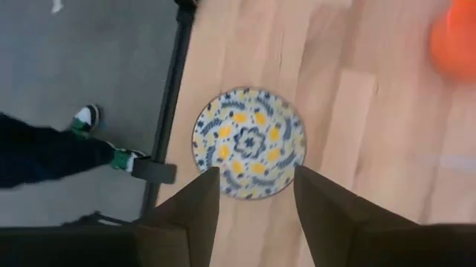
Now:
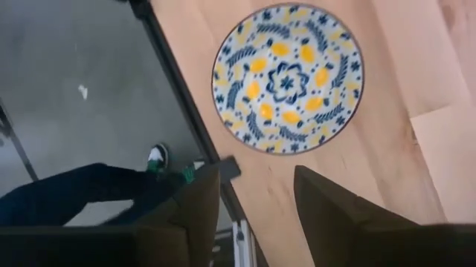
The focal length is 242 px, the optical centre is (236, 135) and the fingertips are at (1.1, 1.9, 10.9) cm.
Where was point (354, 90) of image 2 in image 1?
[287, 177]
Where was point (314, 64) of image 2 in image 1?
[274, 143]
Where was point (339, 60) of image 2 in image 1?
[290, 153]
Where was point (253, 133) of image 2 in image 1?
[206, 162]
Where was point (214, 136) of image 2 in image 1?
[172, 144]
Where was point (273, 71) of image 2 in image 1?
[246, 128]
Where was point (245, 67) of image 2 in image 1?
[230, 113]
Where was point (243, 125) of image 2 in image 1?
[203, 152]
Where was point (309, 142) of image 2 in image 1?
[239, 193]
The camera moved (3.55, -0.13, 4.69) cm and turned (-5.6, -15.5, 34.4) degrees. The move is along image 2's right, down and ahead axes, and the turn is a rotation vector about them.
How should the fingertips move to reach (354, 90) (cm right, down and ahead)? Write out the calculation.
In image 1: (287, 177)
Lens distortion: small
With the camera's turn undone = (287, 177) rotated by (5.6, 15.5, -34.4) degrees = (367, 97)
Disparity in x = 367 - 354 = 13 px
Pixels from centre = 367 - 236 = 131 px
Depth = (focal length · move right - pixels from centre · move ahead) / disparity = (242 · 3.55 - 131 · 4.69) / 13 = (859.1 - 614.39) / 13 = 244.71 / 13 = 18.8 cm
Right of the camera = (x - centre x) · depth / focal length = (354 - 236) · 18.8 / 242 = 9.2 cm
Down from the camera = (y - centre y) · depth / focal length = (90 - 135) · 18.8 / 242 = -3.5 cm
From the fingertips = (right, down, depth) - fingertips = (9.2, -3.5, 18.8) - (1.1, 1.9, 10.9) = (8.1, -5.4, 7.9) cm
Would the fingertips close on that exact spot? no
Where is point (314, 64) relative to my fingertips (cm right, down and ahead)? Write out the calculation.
In image 1: (274, 143)
Lens distortion: small
With the camera's turn undone = (274, 143) rotated by (5.6, 15.5, -34.4) degrees = (333, 75)
Disparity in x = 333 - 314 = 19 px
Pixels from centre = 333 - 236 = 97 px
Depth = (focal length · move right - pixels from centre · move ahead) / disparity = (242 · 3.55 - 97 · 4.69) / 19 = (859.1 - 454.93) / 19 = 404.17 / 19 = 21.3 cm
Right of the camera = (x - centre x) · depth / focal length = (314 - 236) · 21.3 / 242 = 6.9 cm
Down from the camera = (y - centre y) · depth / focal length = (64 - 135) · 21.3 / 242 = -6.2 cm
From the fingertips = (right, down, depth) - fingertips = (6.9, -6.2, 21.3) - (1.1, 1.9, 10.9) = (5.8, -8.1, 10.4) cm
Would the fingertips close on that exact spot? no
